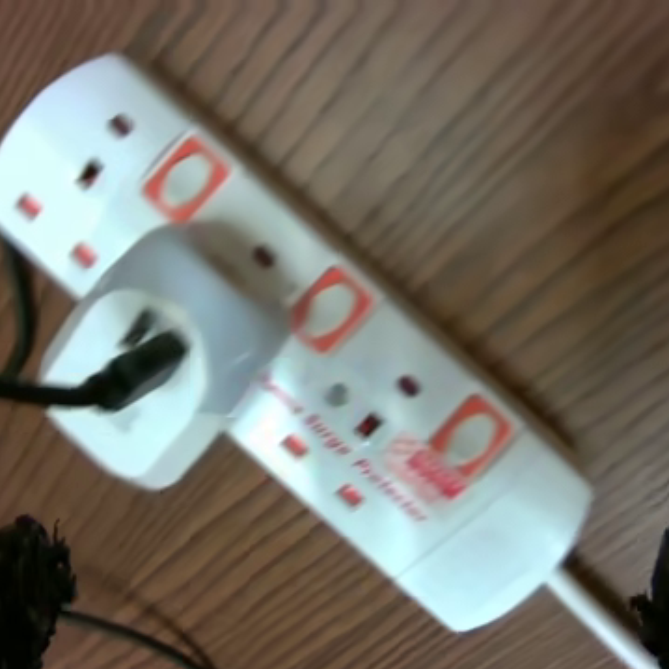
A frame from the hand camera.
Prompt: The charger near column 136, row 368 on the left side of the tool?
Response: yes

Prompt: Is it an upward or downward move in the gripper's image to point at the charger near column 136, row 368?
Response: up

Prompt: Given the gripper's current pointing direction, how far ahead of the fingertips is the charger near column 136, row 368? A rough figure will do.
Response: roughly 42 millimetres

